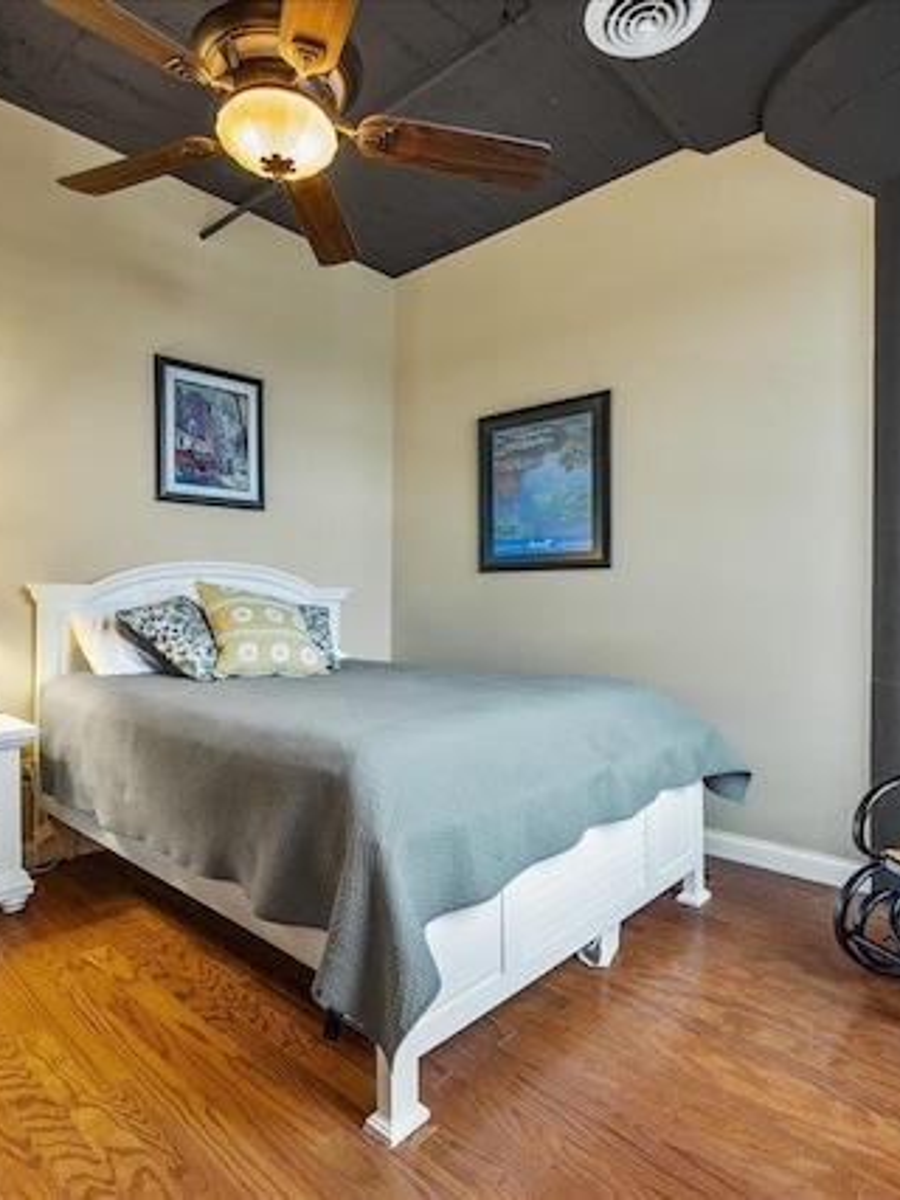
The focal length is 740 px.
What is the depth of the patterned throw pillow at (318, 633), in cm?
363.4
